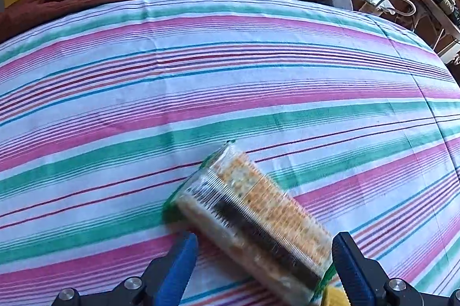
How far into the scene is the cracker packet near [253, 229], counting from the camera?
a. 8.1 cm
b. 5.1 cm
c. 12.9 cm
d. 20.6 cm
c
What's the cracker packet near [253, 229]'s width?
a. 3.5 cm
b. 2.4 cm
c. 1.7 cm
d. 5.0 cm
d
